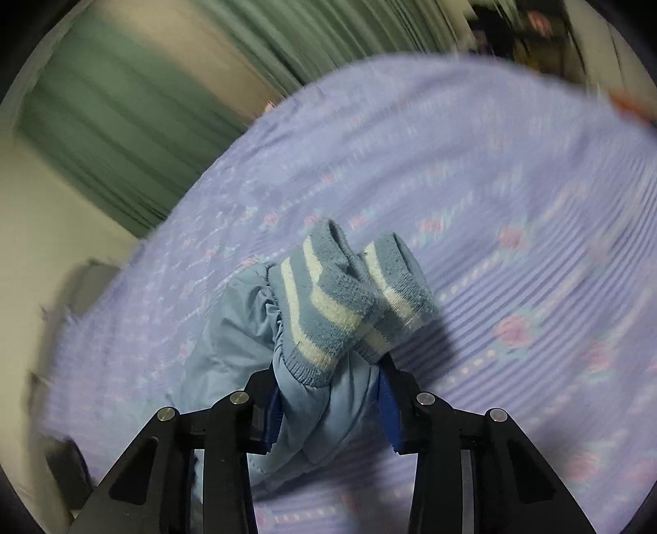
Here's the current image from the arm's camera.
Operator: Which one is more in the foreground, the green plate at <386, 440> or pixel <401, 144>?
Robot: no green plate in this image
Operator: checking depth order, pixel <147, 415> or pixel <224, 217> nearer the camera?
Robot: pixel <147, 415>
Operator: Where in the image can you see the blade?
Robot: blade not found
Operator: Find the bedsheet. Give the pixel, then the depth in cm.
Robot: <513, 206>, 13.9 cm
